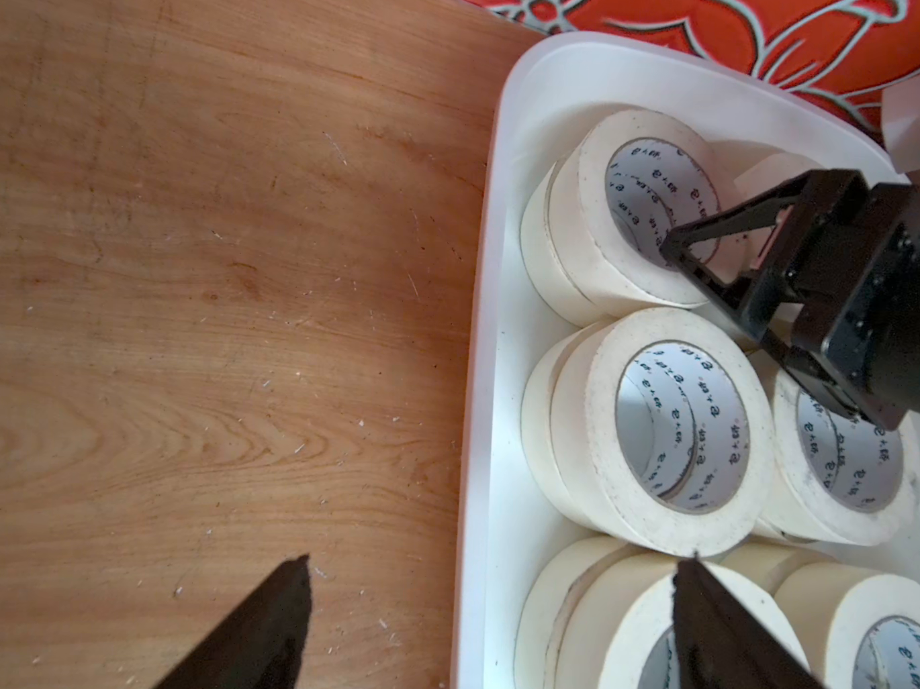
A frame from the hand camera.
How much does the wrist need to advance for the fingertips to be even with the roll seen at [659, 406]? (in cm) -> 16.8 cm
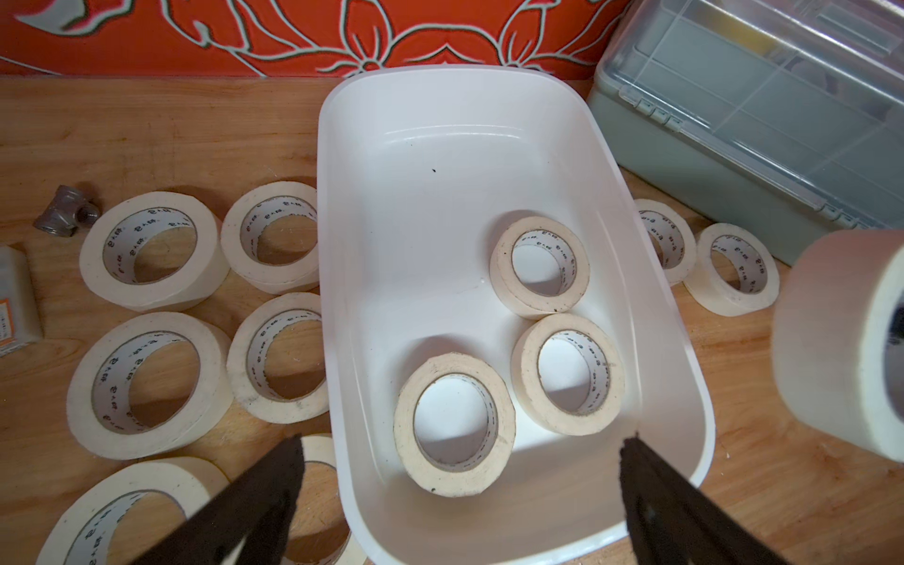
How much does the wrist need to advance for the fingertips to be even with the art tape roll seen at [155, 213]? (in cm) -> 26.2 cm
